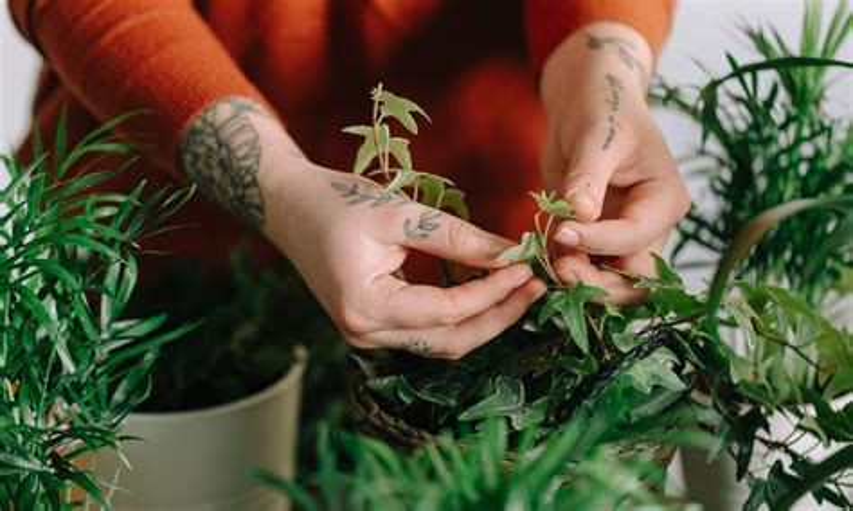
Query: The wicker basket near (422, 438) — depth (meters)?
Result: about 0.989 m
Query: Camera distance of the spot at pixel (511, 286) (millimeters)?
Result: about 976 mm
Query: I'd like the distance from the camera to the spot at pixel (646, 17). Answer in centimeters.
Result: about 120.0 cm
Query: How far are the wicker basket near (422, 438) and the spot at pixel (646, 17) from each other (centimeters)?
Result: about 39.3 cm
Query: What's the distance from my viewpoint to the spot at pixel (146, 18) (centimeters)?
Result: about 117.4 cm
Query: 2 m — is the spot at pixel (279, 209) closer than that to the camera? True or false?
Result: true
